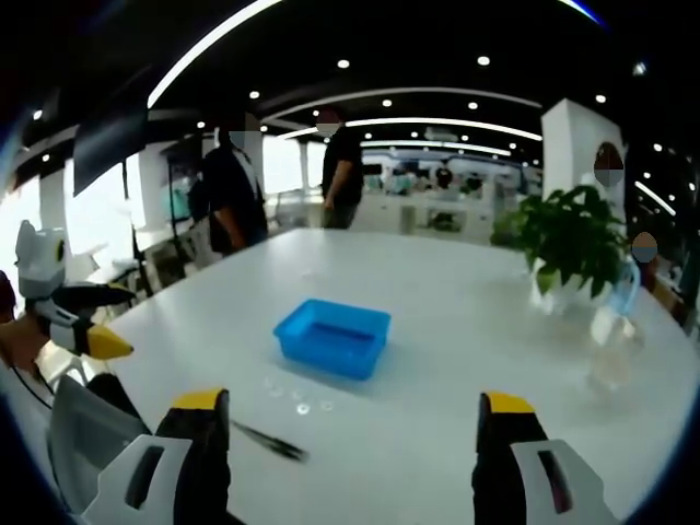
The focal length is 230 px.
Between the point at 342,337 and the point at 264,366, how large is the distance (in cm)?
15.4

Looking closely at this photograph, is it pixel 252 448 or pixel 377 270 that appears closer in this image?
pixel 252 448

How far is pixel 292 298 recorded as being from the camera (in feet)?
1.861

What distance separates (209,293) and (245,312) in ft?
0.633

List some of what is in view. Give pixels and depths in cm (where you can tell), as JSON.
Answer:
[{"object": "blue container", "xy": [331, 338], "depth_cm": 41.7}, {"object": "bottle", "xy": [613, 340]}, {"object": "potted plant", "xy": [569, 241]}]

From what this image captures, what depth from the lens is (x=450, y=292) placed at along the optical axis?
572 mm

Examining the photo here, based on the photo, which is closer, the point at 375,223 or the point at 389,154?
the point at 375,223

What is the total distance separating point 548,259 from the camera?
38.5 cm

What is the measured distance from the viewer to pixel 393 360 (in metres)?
0.364

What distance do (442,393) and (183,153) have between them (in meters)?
2.030

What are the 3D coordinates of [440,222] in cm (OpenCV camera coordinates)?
(179.6, -116.0, 443.6)

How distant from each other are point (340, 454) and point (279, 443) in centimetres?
7.7

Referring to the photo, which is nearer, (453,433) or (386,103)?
(453,433)

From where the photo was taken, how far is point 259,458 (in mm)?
198

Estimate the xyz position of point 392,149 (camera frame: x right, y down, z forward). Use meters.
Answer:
(0.906, -3.008, 4.717)

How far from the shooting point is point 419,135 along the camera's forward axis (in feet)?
14.338

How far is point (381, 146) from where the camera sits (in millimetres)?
4758

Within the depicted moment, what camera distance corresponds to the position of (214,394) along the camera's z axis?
3.60 inches
